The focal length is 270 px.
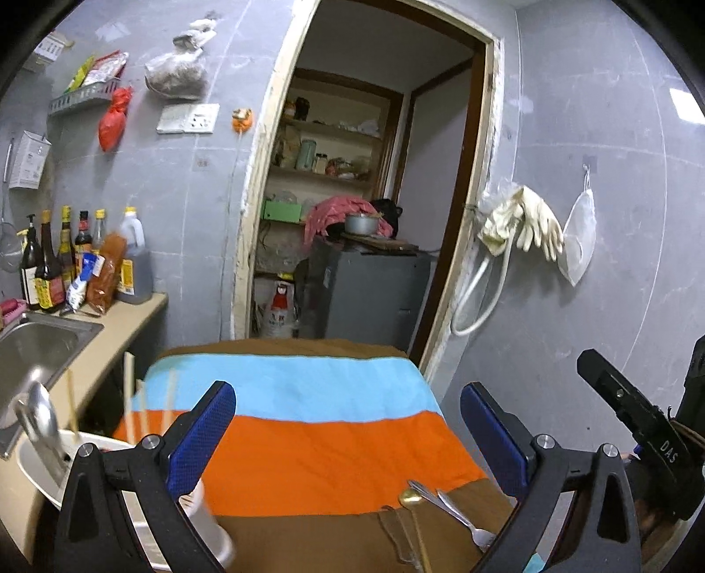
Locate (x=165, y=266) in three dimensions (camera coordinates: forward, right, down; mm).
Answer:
(633, -517, -115)

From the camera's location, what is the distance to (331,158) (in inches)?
72.19

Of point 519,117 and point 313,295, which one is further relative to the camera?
point 313,295

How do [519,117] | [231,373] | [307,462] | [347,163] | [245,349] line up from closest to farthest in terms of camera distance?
1. [307,462]
2. [231,373]
3. [245,349]
4. [519,117]
5. [347,163]

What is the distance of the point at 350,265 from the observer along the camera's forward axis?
1.153 metres

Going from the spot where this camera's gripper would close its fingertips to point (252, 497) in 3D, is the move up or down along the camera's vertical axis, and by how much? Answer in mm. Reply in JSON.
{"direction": "down", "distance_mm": 175}

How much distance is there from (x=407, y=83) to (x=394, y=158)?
26.90 inches

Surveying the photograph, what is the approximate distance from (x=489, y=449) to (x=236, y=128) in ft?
2.528

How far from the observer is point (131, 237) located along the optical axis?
0.507m

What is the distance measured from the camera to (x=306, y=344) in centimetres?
53.5

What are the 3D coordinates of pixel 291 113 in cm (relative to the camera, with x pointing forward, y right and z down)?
(155.7, -40.5, -138.9)

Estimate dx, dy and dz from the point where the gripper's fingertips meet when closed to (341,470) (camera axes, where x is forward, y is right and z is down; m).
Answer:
(0.168, -0.009, 0.171)

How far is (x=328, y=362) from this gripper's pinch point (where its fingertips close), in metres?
0.373

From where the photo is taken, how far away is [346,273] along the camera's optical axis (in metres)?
1.160

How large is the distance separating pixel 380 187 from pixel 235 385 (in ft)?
6.006

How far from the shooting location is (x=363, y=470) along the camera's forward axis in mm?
306

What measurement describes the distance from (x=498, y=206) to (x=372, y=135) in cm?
145.4

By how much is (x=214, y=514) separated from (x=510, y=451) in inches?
11.46

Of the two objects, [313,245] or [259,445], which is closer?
[259,445]

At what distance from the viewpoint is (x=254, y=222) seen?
691 mm

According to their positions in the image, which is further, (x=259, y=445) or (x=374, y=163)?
(x=374, y=163)

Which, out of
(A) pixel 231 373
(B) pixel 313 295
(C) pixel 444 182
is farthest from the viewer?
(B) pixel 313 295

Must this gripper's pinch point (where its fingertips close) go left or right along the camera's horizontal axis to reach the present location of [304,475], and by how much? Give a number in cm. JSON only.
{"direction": "left", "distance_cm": 5.3}

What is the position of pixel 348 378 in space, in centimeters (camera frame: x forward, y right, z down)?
(47.2, 0.1, 12.6)

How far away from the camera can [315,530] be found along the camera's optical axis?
21.2 cm

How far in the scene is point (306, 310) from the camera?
1667 mm

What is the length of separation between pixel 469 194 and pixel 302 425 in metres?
0.876
